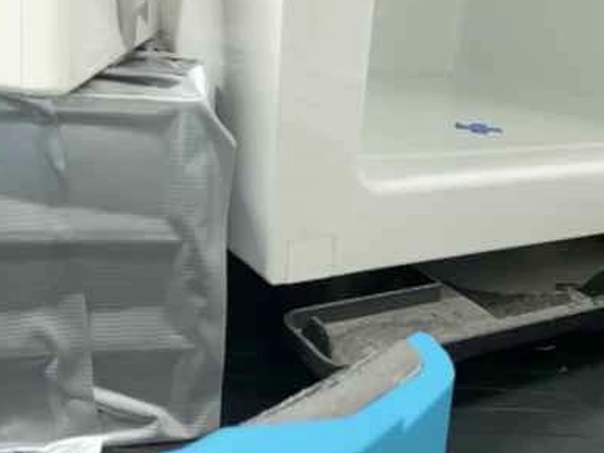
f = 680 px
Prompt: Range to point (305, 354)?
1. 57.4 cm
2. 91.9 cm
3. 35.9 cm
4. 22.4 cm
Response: 4

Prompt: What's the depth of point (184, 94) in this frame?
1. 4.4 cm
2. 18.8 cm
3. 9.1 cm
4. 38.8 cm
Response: 2

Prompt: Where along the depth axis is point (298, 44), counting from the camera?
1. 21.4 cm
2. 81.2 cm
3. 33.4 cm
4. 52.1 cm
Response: 1

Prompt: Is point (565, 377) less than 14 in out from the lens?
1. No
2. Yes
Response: 2

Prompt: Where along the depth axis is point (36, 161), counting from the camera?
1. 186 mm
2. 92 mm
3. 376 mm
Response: 1

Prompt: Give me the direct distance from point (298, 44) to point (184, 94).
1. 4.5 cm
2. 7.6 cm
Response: 1

